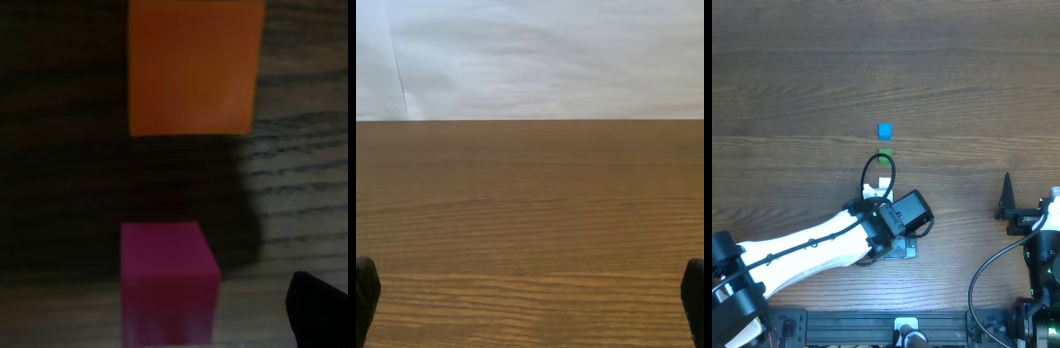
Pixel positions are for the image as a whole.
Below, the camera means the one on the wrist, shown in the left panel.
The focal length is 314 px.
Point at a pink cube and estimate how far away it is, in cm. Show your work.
Location: (167, 275)
Opposite edges: (121, 285), (219, 285)
Span in pixels = 219 − 121 = 98 px
Actual span ≈ 2.5 cm
Distance = focal length × actual span / span in pixels = 314 × 2.5 / 98 = 8.0 cm
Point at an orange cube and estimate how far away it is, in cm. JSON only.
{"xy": [194, 65], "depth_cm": 6.1}
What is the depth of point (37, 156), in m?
0.09
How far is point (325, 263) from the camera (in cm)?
11.2
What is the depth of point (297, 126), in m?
0.09
